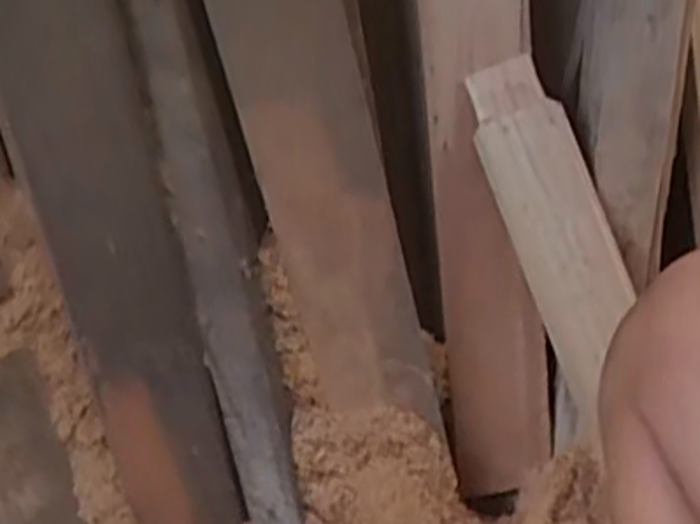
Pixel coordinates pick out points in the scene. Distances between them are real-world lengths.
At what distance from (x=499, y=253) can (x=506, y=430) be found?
0.292 m

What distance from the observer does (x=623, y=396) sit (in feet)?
1.776

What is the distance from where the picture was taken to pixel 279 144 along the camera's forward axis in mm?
855

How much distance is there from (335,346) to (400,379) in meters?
0.078

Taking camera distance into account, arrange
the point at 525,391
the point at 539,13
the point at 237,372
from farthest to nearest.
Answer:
the point at 525,391
the point at 237,372
the point at 539,13

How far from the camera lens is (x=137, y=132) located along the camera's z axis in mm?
831

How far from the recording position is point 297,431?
3.304 ft

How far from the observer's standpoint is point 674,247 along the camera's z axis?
1049 mm

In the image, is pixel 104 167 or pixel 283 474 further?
pixel 283 474

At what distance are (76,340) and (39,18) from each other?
0.300 m

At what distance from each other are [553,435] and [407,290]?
0.909 feet

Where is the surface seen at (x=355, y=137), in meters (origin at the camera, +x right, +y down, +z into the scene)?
(0.004, -0.106, 0.860)

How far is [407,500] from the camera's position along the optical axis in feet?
3.424

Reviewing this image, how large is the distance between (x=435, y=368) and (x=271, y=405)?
0.576 feet

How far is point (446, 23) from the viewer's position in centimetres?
82.5

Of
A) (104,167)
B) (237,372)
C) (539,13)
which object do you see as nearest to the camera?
(539,13)

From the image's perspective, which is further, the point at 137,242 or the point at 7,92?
the point at 137,242

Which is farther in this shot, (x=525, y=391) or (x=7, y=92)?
(x=525, y=391)

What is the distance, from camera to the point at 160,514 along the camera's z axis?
1.007 meters

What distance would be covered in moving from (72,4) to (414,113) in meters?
0.309

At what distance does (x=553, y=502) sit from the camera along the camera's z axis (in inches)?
39.87

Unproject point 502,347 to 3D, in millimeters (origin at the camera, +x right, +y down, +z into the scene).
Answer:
(160, 90, 1055)

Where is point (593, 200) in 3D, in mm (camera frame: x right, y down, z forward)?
(215, -54, 892)
